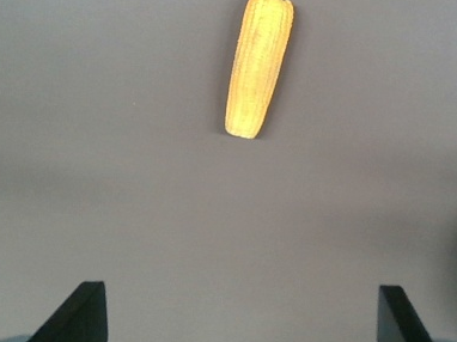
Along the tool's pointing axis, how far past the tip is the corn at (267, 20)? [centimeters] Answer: 32.3
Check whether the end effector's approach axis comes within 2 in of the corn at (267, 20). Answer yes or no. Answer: no
